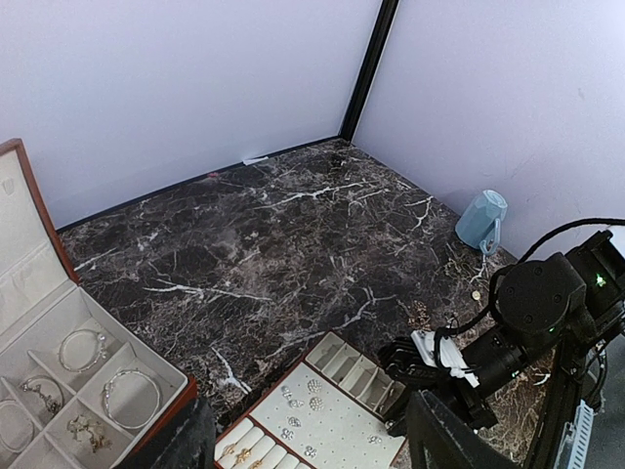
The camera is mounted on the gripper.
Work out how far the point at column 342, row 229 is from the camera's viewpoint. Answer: 58.6 centimeters
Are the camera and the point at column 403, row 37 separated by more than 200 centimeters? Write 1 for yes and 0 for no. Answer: 0
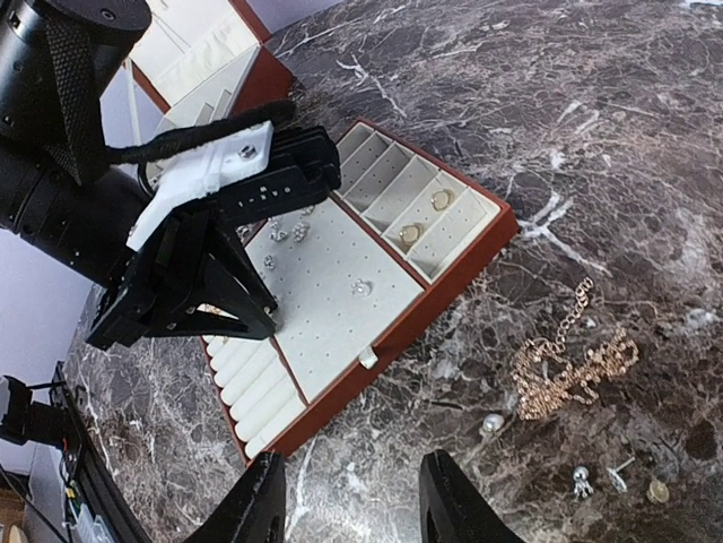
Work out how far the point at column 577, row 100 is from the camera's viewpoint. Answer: 20.4 centimeters
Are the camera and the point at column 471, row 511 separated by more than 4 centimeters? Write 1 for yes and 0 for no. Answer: 1
